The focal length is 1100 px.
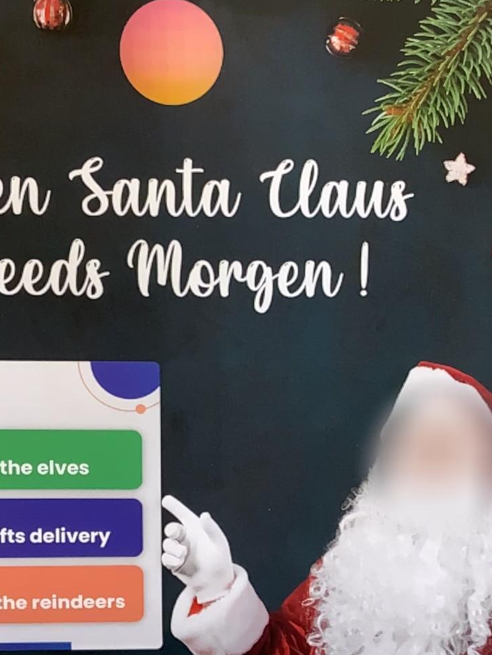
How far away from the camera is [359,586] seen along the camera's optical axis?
1.47ft

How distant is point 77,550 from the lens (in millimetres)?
445

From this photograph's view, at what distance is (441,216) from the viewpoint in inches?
16.9

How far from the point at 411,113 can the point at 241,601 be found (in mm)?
208

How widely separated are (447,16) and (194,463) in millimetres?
199

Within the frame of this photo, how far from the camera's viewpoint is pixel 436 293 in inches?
17.0

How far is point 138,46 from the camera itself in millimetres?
419

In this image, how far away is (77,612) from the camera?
1.48 ft

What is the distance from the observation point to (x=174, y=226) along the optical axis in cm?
43

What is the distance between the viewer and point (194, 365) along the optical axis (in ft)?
1.43

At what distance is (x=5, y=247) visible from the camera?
431 mm

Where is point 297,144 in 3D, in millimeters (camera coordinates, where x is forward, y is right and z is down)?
(425, 20, -70)

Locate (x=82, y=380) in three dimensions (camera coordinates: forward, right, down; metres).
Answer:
(0.44, -0.06, 0.02)

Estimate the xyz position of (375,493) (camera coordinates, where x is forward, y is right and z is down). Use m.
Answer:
(0.44, 0.05, 0.07)
